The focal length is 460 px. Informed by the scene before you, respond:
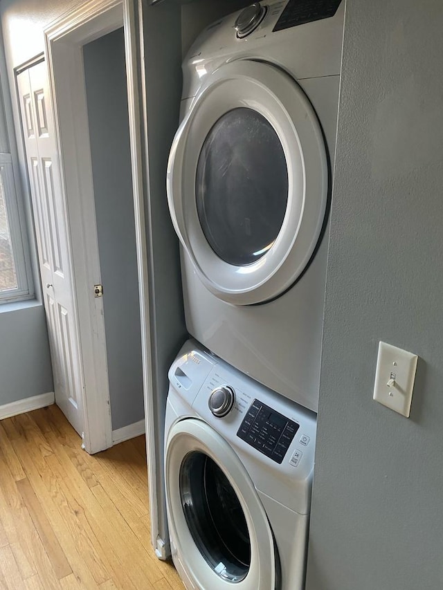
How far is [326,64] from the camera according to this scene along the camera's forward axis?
885 mm

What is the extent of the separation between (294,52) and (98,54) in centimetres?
136

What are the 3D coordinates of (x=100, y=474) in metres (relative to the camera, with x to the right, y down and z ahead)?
(-0.60, 0.88, 2.27)

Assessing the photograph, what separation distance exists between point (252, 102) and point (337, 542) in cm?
97

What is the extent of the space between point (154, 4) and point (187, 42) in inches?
5.2

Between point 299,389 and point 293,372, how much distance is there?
42mm

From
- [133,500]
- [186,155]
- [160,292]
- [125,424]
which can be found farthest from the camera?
[125,424]

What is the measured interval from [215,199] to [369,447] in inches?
27.6

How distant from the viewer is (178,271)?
1501mm

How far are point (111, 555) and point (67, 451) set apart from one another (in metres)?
0.75

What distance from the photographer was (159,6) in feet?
4.20

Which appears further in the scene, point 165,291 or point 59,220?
point 59,220

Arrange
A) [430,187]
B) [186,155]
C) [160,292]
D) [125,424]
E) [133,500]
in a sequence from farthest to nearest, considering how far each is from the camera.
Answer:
[125,424]
[133,500]
[160,292]
[186,155]
[430,187]

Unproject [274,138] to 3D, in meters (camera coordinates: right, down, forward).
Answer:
(0.12, -0.34, 1.01)

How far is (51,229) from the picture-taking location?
90.5 inches

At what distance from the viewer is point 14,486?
2191mm

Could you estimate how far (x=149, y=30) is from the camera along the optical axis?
1281 mm

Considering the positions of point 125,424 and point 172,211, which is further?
point 125,424

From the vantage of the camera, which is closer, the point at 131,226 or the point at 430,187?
the point at 430,187

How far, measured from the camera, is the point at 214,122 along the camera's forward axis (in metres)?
1.16

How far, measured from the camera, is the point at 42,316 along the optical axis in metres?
2.65

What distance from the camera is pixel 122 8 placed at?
1.39 meters

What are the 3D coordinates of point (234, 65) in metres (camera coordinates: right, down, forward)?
(0.03, -0.53, 1.06)
